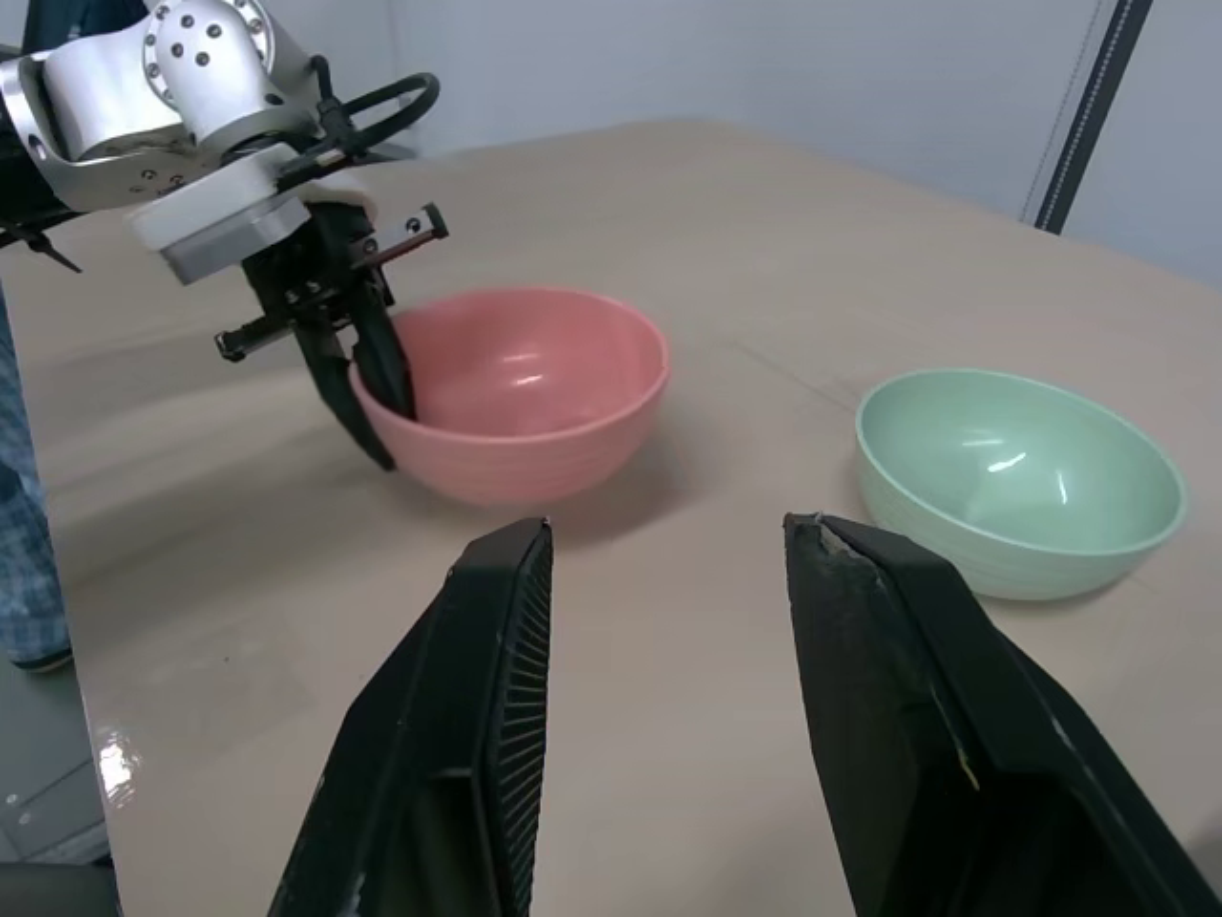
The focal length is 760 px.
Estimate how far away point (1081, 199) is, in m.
0.78
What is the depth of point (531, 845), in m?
0.08
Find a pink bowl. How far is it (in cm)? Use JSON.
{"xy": [541, 381], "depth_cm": 37.9}
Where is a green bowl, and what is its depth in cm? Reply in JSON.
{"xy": [1003, 472], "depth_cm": 35.4}
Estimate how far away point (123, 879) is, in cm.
22.0
